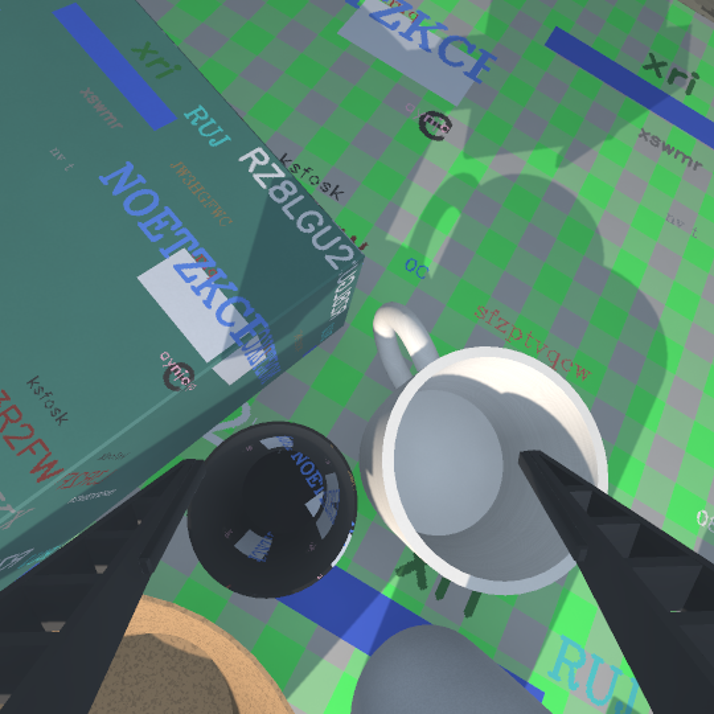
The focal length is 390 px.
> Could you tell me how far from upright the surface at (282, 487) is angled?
90°
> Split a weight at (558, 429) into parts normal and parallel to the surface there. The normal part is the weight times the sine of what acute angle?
0°
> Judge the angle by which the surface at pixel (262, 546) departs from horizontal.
80°
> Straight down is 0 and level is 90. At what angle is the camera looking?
16°
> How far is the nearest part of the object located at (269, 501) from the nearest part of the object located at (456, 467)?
8mm
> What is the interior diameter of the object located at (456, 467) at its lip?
71mm
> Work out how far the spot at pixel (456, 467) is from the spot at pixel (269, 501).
89mm
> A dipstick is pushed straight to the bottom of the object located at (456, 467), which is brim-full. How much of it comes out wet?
63mm
